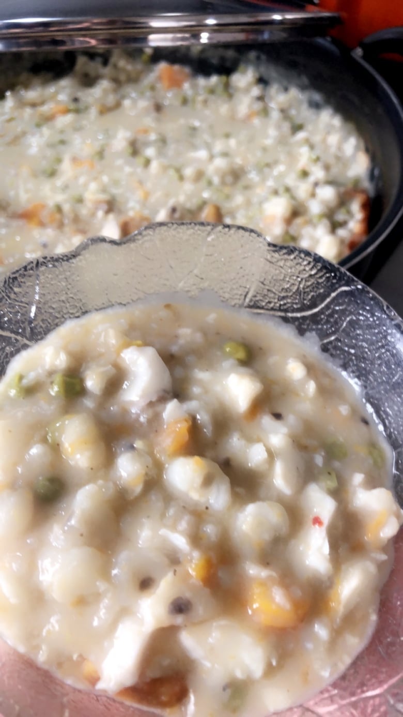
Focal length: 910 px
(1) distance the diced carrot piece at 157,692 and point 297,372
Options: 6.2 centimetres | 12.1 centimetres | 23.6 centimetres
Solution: 12.1 centimetres
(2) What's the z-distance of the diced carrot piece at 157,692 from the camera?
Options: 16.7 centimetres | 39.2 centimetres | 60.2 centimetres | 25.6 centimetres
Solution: 25.6 centimetres
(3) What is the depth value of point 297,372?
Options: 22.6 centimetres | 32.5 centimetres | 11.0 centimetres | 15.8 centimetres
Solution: 32.5 centimetres
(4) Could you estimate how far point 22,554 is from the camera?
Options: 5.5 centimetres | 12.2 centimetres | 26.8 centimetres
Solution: 26.8 centimetres
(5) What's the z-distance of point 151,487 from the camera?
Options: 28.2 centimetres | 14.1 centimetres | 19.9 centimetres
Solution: 28.2 centimetres
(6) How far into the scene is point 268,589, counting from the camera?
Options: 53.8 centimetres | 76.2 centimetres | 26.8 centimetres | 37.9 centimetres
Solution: 26.8 centimetres
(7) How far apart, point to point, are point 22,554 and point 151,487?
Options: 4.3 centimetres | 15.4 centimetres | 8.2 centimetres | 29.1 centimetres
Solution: 4.3 centimetres
